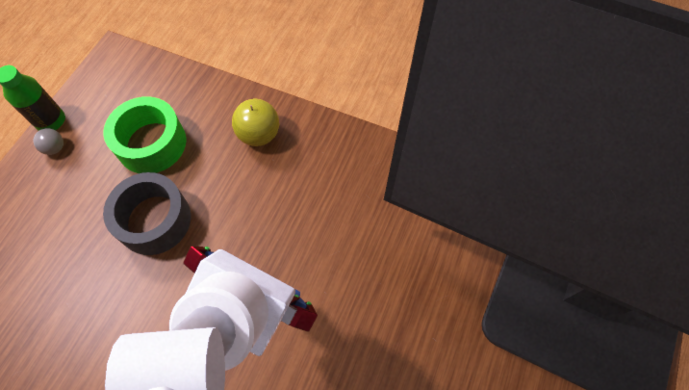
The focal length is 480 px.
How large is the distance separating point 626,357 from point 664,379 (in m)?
0.045

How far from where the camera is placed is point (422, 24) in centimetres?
33.4

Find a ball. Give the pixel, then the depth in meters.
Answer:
(48, 142), 0.689 meters

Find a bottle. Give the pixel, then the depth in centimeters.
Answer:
(30,98), 67.1 centimeters

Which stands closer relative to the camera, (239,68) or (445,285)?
(445,285)

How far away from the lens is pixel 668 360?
59.3 cm

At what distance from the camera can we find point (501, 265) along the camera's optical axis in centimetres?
65.2

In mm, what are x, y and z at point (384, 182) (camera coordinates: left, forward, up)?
(-58, 705, 18)

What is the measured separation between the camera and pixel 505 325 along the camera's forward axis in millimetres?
608

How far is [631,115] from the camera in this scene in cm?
31.9

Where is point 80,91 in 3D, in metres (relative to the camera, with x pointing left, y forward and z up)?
(0.437, 0.772, 0.172)

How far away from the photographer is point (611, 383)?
58.0 cm

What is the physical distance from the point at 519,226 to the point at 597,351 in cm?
22.7

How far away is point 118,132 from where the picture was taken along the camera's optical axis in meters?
0.698

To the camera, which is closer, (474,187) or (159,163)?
(474,187)

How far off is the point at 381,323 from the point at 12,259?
20.44 inches

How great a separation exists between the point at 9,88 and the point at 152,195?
24.5 centimetres

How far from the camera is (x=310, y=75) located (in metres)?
1.759
